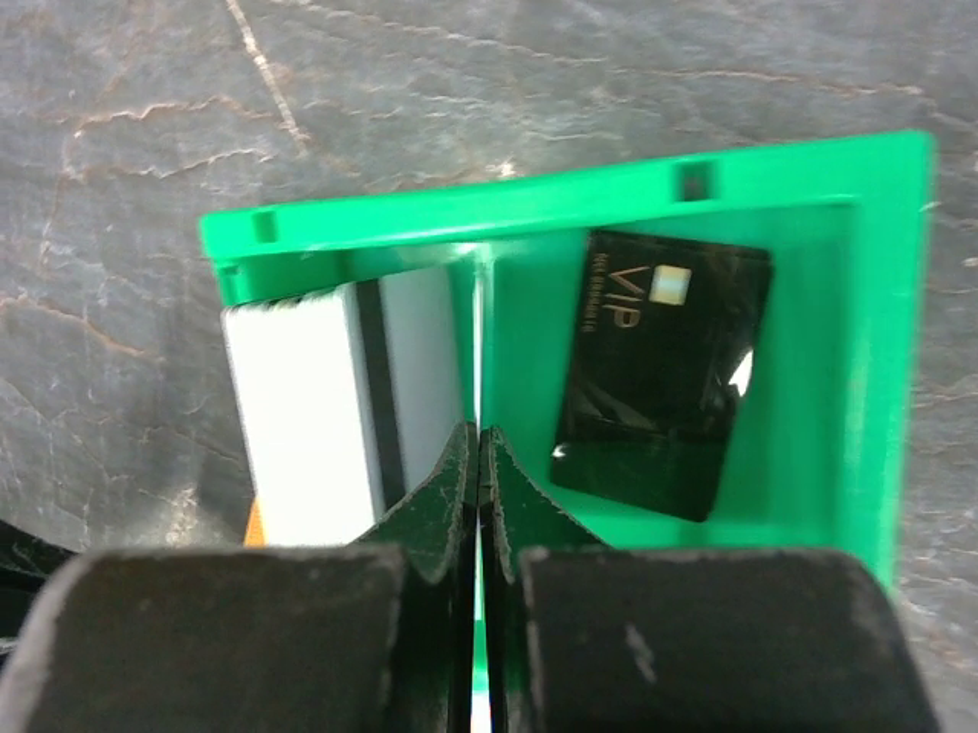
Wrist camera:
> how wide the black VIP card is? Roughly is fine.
roughly 53 millimetres
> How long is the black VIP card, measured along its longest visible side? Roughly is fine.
I'd guess 87 millimetres.
